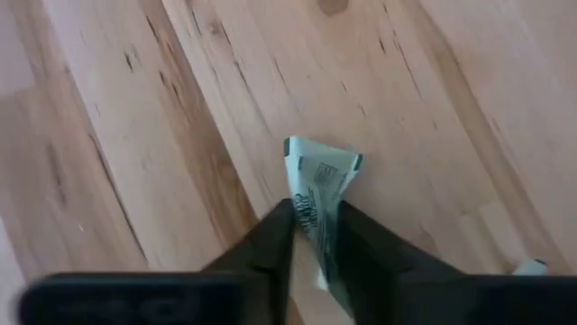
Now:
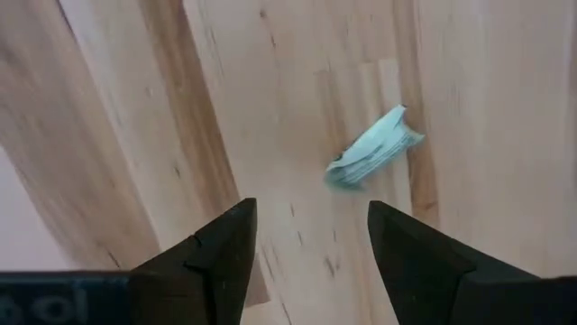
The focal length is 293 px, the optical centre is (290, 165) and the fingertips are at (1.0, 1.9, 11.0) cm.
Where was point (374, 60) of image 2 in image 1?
[473, 209]
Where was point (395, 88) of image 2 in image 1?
[511, 236]
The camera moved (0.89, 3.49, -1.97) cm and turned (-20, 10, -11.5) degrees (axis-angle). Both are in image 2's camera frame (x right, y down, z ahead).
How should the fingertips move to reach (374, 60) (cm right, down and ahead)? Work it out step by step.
Match in image 1: (473, 209)
Lens distortion: small
With the camera's turn undone = (473, 209) rotated by (20, -10, 11.5) degrees = (406, 135)
Parallax in y = 135 - 60 = 75 px
Pixels from centre = 135 - 165 = -30 px
Depth = (focal length · move down - pixels from centre · move ahead) / parallax = (293 · 3.49 - (-30) · (-1.97)) / 75 = (1022.57 - 59.1) / 75 = 963.47 / 75 = 12.8 cm
Right of the camera = (x - centre x) · depth / focal length = (374 - 290) · 12.8 / 293 = 3.7 cm
Down from the camera = (y - centre y) · depth / focal length = (60 - 165) · 12.8 / 293 = -4.6 cm
Offset = (right, down, depth) - fingertips = (3.7, -4.6, 12.8) - (1.0, 1.9, 11.0) = (2.7, -6.5, 1.8) cm
Between the fingers? no
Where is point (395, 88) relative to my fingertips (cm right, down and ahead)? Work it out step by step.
Match in image 1: (511, 236)
Lens distortion: small
With the camera's turn undone = (511, 236) rotated by (20, -10, 11.5) degrees = (427, 163)
Parallax in y = 163 - 88 = 75 px
Pixels from centre = 163 - 165 = -2 px
Depth = (focal length · move down - pixels from centre · move ahead) / parallax = (293 · 3.49 - (-2) · (-1.97)) / 75 = (1022.57 - 3.94) / 75 = 1018.63 / 75 = 13.6 cm
Right of the camera = (x - centre x) · depth / focal length = (395 - 290) · 13.6 / 293 = 4.9 cm
Down from the camera = (y - centre y) · depth / focal length = (88 - 165) · 13.6 / 293 = -3.6 cm
Offset = (right, down, depth) - fingertips = (4.9, -3.6, 13.6) - (1.0, 1.9, 11.0) = (3.9, -5.5, 2.6) cm
Between the fingers? no
